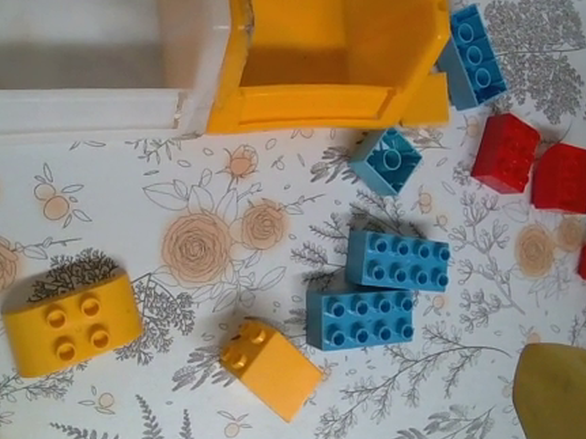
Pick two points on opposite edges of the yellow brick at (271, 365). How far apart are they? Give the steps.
Actual span ≈ 3.2 cm
Edges: (249, 391), (292, 343)
Span in the image = √((292 - 249)² + (391 - 343)²) = 64 px
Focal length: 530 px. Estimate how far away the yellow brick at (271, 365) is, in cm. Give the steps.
Distance = focal length · actual span / span in the image = 530 · 3.2 / 64 = 26.5 cm
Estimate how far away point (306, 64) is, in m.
0.326
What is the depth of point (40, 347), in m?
0.245
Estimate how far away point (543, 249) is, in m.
0.394
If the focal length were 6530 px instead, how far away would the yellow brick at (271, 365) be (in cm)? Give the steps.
Distance = focal length · actual span / span in the image = 6530 · 3.2 / 64 = 326.5 cm
